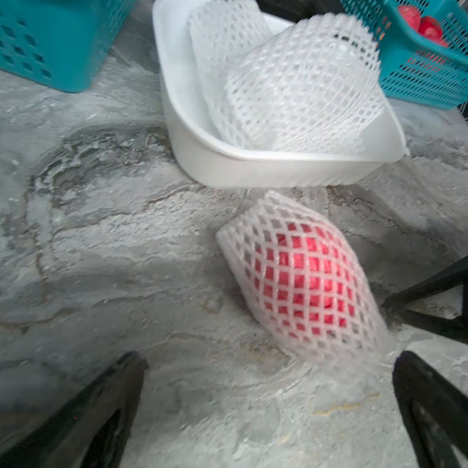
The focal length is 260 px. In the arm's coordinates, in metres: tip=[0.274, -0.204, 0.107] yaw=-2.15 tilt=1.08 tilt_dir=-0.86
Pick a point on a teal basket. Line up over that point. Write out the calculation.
Teal basket: at (44, 39)
Going straight down, the gripper lands at: (203, 379)
Error right in the image ≈ -0.138 m
Error up in the image ≈ 0.175 m
Image right, in the arm's axes = (cos(yaw), sin(yaw)) = (cos(-2.15), sin(-2.15)) = (-0.547, -0.837)
Image up, in the arm's axes = (-sin(yaw), cos(yaw)) = (0.837, -0.547)
Move = error right × image right + error up × image up = -0.138 × (-0.547, -0.837) + 0.175 × (0.837, -0.547) = (0.222, 0.020) m
Target = tip + move = (0.274, -0.204) + (0.222, 0.020) = (0.496, -0.184) m
Length of the move = √(0.222² + 0.020²) = 0.223 m
Lined up before moving (within 0.02 m)? 0.223 ≥ 0.02, so no
